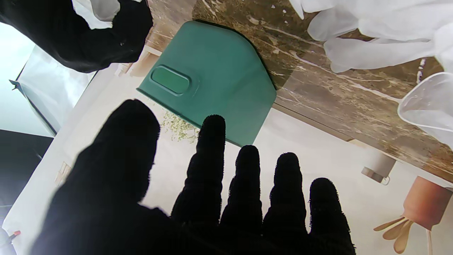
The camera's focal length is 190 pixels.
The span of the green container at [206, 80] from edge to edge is 14cm.
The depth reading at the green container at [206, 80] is 26cm.
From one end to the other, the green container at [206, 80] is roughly 24cm.
